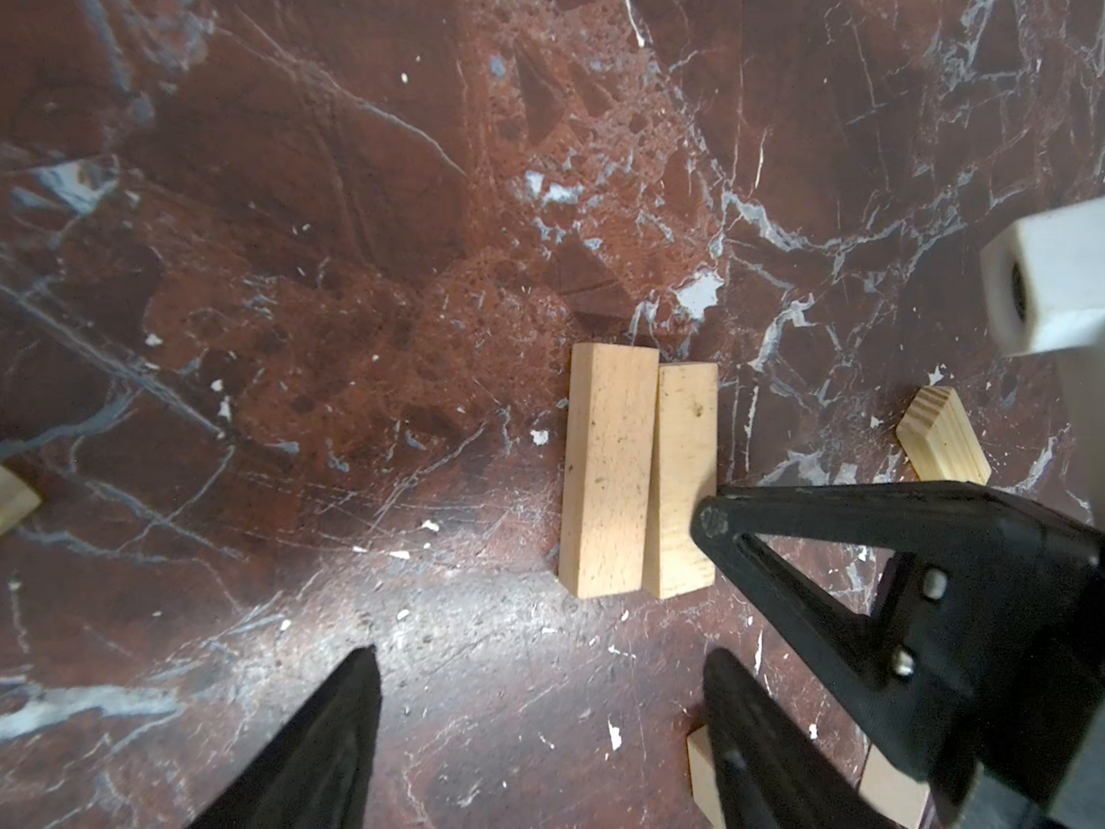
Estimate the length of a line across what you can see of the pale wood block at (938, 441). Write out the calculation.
True size ≈ 3.5 cm
Edges: (907, 455), (972, 427)
Size in pixels = √((972 - 907)² + (455 - 427)²) = 71 px
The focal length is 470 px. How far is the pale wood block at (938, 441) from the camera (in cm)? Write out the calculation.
Depth = focal length × true size / size in pixels = 470 × 3.5 / 71 = 23.2 cm
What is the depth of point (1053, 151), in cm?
26.1
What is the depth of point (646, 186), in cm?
15.8
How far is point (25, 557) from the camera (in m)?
0.104
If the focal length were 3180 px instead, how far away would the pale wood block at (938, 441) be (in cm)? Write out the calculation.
Depth = focal length × true size / size in pixels = 3180 × 3.5 / 71 = 156.8 cm
